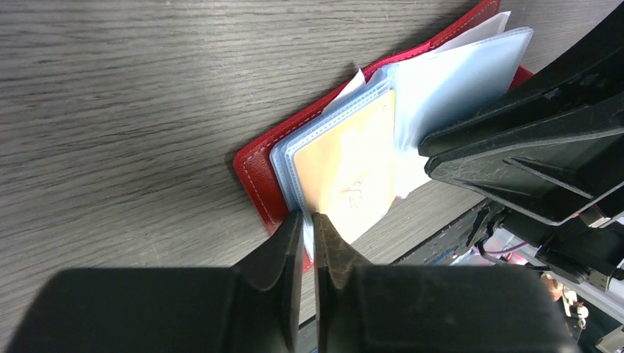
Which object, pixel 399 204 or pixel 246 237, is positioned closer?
pixel 246 237

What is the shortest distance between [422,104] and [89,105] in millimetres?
141

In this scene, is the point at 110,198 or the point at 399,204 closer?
the point at 110,198

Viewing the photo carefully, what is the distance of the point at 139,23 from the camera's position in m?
0.08

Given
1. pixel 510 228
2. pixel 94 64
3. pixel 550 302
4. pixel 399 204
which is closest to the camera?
pixel 550 302

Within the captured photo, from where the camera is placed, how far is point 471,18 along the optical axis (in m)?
0.16

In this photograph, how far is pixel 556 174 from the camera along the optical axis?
0.16 meters

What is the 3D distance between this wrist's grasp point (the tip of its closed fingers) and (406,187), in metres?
0.09

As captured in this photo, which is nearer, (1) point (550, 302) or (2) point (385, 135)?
(1) point (550, 302)

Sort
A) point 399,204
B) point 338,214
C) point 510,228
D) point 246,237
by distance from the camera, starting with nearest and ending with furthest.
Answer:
point 246,237 < point 338,214 < point 399,204 < point 510,228

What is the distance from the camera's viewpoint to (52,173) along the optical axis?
0.08 meters

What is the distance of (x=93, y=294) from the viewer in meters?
0.03

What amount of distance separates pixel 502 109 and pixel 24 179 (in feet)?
0.64

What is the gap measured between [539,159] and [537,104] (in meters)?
0.03

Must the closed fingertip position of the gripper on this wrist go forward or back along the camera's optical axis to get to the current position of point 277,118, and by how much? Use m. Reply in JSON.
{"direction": "back", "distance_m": 0.030}

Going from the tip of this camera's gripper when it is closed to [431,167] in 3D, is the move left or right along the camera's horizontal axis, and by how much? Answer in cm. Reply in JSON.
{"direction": "right", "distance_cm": 6.4}

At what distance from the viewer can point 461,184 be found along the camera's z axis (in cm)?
16.8

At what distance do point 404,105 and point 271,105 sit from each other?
0.237 ft

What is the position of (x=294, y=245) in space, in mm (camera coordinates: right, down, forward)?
(-6, 23, 107)

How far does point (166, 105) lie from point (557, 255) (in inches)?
19.37

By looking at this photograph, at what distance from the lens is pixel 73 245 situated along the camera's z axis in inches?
3.76

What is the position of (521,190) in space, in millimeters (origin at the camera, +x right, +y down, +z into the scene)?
(115, 7, 173)

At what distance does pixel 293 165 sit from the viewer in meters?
0.13

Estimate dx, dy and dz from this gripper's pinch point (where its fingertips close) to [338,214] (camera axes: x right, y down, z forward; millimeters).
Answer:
(17, 1, 17)

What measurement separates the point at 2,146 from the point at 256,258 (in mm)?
65

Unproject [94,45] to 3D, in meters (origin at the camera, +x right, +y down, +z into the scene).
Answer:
(-0.051, -0.031, 0.074)

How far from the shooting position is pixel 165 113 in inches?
3.64
